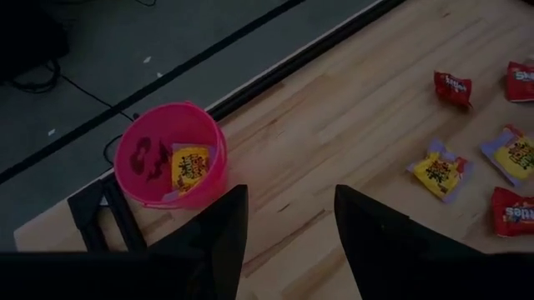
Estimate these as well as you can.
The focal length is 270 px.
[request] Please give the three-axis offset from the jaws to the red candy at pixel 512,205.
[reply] Right: 32.8 cm, down: 14.0 cm, forward: 22.9 cm
